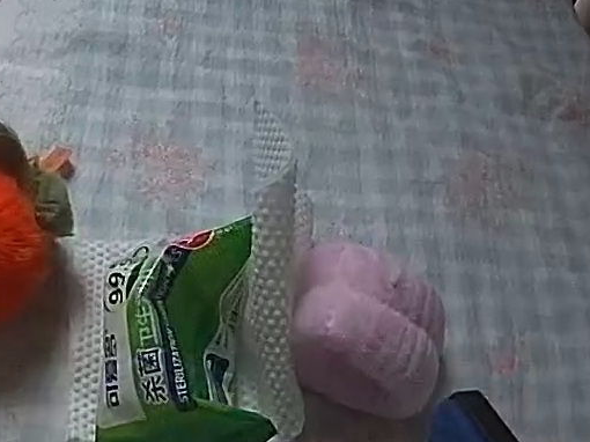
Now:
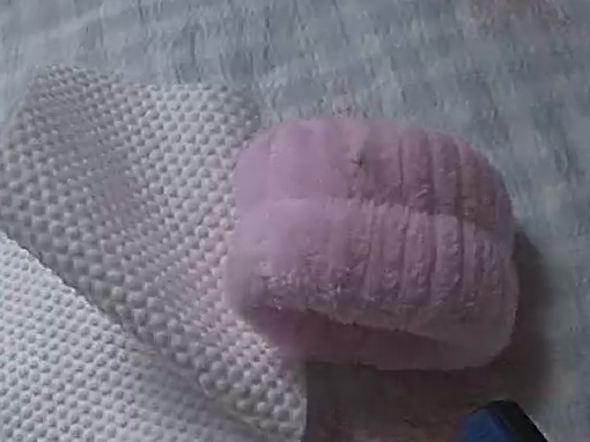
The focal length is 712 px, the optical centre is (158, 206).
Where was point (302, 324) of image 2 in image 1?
[329, 362]
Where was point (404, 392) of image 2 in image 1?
[346, 422]
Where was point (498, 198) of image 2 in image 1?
[443, 328]
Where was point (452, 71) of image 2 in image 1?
[421, 235]
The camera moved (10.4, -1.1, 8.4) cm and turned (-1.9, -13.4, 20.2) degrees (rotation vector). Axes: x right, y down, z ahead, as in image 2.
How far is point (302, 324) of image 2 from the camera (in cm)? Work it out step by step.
In image 1: (329, 362)
Lens distortion: too large to triangulate
Estimated depth ≈ 16.2 cm
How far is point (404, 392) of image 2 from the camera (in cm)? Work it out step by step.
In image 1: (346, 422)
Lens distortion: too large to triangulate
Estimated depth ≈ 17.8 cm
